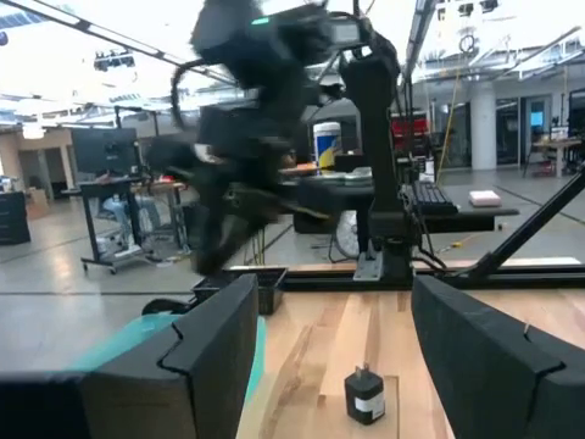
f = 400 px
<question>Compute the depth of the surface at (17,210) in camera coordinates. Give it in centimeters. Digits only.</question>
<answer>495.5</answer>
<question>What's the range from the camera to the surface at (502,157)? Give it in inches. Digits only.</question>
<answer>187.7</answer>
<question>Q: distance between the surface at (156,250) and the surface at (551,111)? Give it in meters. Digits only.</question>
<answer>4.797</answer>
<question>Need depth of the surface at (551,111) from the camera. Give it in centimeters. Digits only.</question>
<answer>464.6</answer>
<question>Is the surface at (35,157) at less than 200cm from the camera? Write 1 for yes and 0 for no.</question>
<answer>0</answer>
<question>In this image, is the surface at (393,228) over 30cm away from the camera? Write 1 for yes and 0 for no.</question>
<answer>1</answer>
